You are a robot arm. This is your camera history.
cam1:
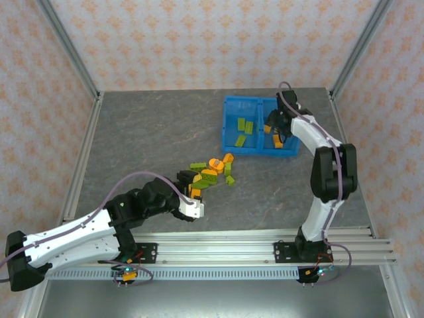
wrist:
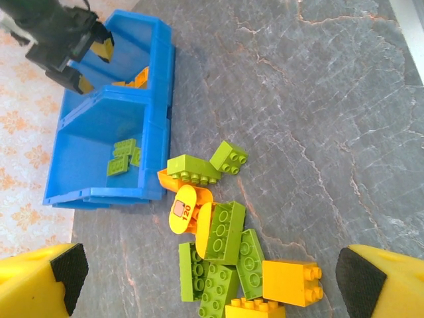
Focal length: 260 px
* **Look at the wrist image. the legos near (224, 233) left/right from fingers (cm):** 1.3 to the right
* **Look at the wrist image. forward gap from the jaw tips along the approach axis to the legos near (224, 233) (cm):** 14.5
